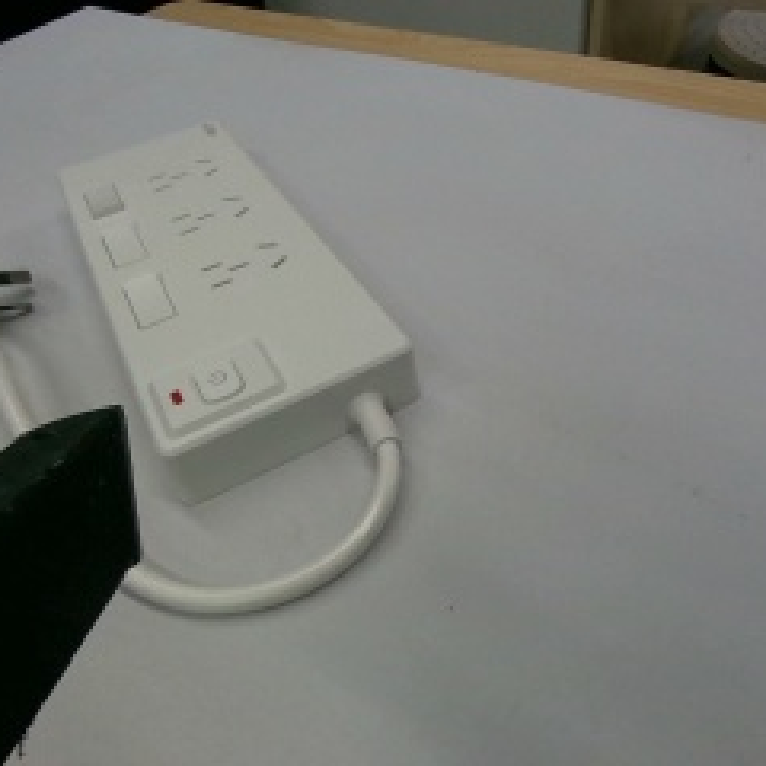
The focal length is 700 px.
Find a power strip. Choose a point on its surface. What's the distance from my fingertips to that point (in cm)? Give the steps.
Where the fingertips would meet: pixel (452, 422), depth ≈ 11.2 cm
Power strip: pixel (256, 333), depth ≈ 23.7 cm
Forward = object depth − fingertip depth = 23.7 − 11.2 = 12.5 cm
Right of the fingertips ≈ -5.7 cm
Down from the fingertips ≈ -2.3 cm
Distance = √(forward² + right² + down²) = √(12.5² + (-5.7)² + (-2.3)²) = 13.9 cm
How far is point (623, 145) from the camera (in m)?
0.349
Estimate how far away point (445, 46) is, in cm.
51.8
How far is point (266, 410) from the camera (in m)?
0.211
